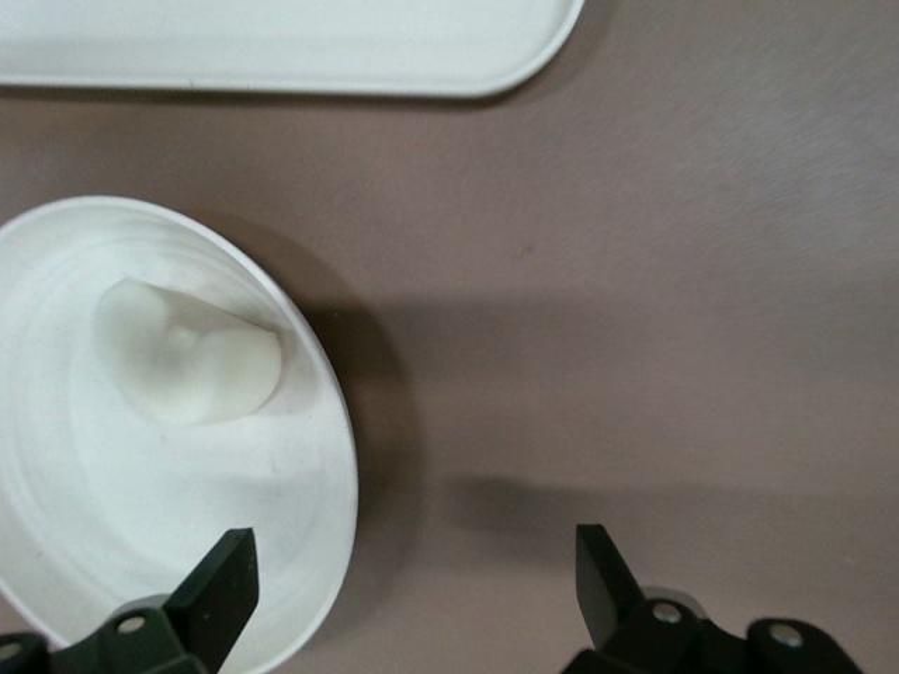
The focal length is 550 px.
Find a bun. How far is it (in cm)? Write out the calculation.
Location: (191, 369)
Edge pixels: (92, 322), (267, 398)
Apparent span = √((267 - 92)² + (398 - 322)²) = 191 px
True span ≈ 7.0 cm
Depth = focal length · true span / apparent span = 550 · 7.0 / 191 = 20.2 cm
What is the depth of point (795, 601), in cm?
18.1
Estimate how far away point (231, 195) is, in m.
0.207
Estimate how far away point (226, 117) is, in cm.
20.1
